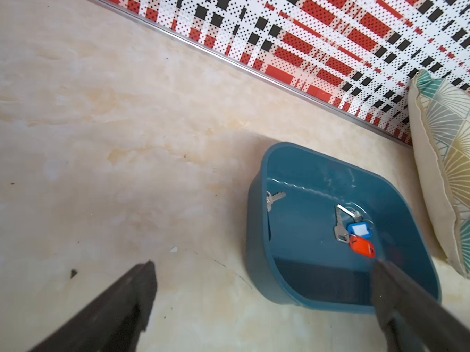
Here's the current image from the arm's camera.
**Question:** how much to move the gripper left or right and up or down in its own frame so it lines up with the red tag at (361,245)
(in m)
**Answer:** right by 0.145 meters and down by 0.191 meters

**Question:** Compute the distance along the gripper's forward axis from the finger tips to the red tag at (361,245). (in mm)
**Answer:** 177 millimeters

